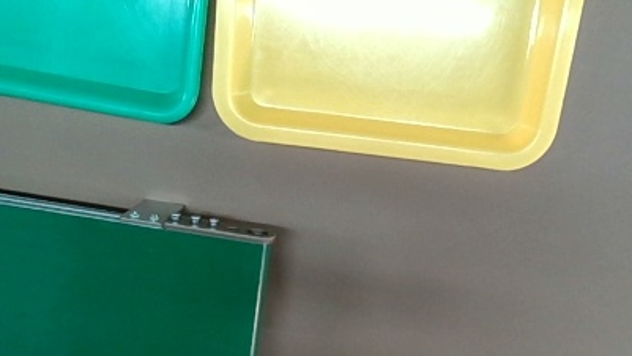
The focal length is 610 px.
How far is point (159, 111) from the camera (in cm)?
47.4
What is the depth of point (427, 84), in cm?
48.4
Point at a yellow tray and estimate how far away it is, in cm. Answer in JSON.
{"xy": [399, 7], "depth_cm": 46.7}
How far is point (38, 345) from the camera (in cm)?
48.1
